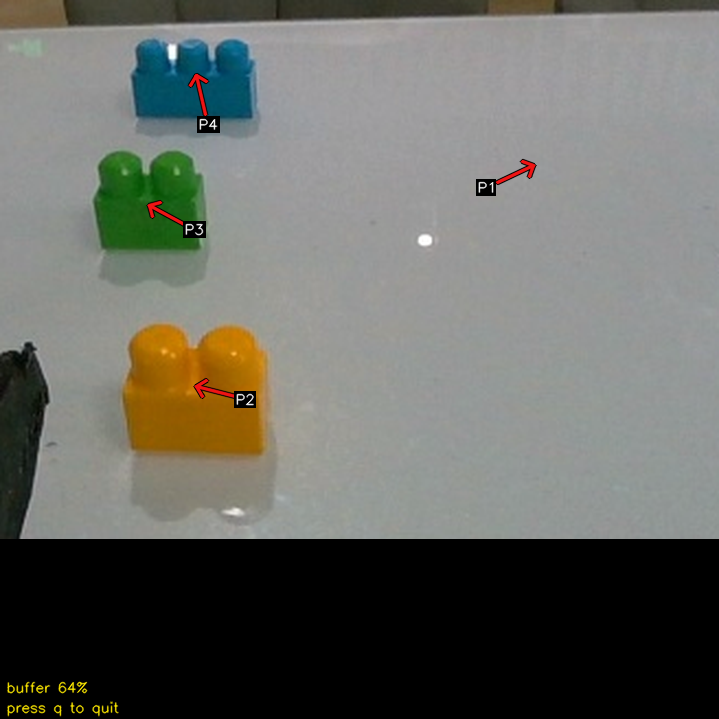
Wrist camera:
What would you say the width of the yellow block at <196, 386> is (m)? 0.065 m
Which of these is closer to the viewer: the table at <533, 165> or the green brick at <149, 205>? the green brick
